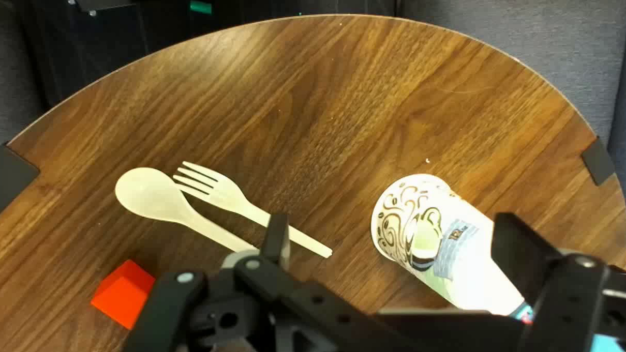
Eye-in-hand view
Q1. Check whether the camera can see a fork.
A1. Yes

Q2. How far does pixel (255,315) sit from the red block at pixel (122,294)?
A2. ~205 millimeters

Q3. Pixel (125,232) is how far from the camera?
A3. ~293 millimeters

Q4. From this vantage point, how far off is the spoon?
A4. ~285 millimeters

